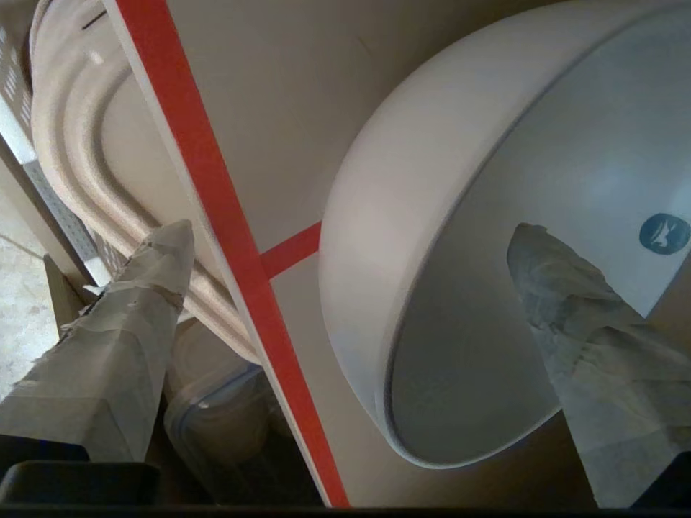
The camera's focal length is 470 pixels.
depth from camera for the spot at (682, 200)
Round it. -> 14 cm
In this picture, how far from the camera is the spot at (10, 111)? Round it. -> 26 cm
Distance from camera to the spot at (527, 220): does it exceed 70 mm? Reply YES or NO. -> YES
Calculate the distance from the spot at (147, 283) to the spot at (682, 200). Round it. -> 15 cm
